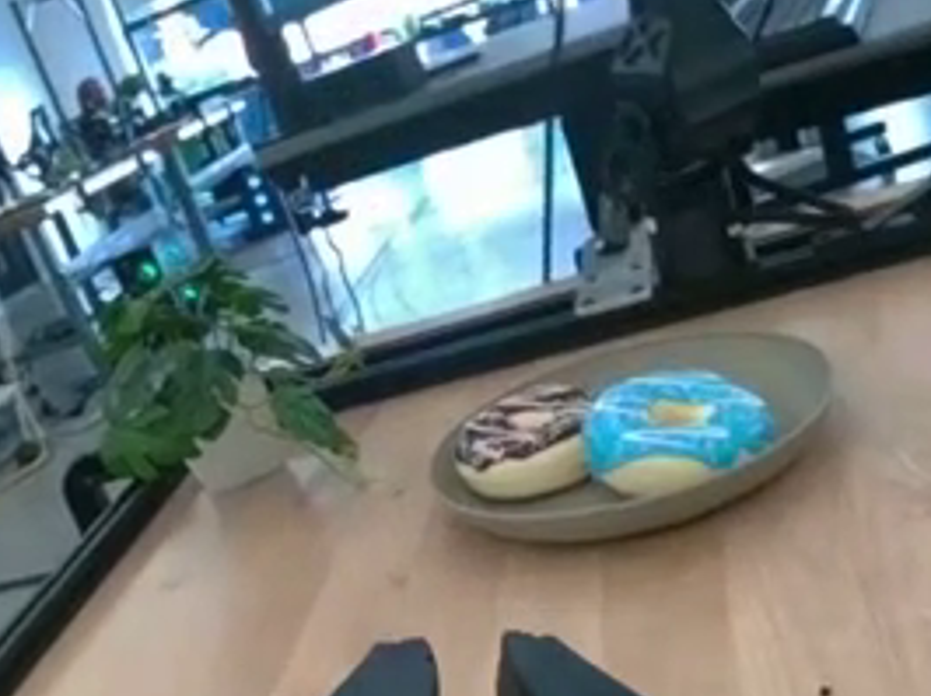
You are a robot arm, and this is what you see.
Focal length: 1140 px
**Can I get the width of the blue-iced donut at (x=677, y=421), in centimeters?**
~7.8 centimeters.

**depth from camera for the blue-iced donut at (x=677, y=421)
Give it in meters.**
~0.497 meters.

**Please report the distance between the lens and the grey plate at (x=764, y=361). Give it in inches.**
~22.7 inches.

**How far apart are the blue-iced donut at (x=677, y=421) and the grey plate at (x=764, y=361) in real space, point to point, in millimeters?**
~111 millimeters.

